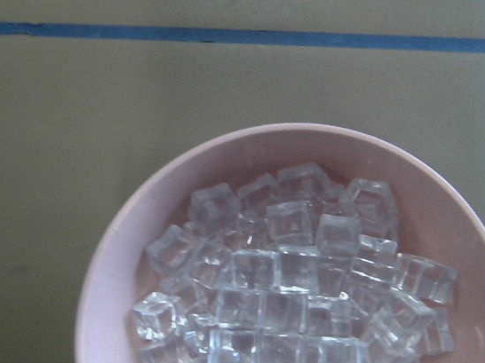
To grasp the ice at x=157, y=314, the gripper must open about 2.6 cm.
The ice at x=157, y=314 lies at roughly 23.7 cm from the camera.
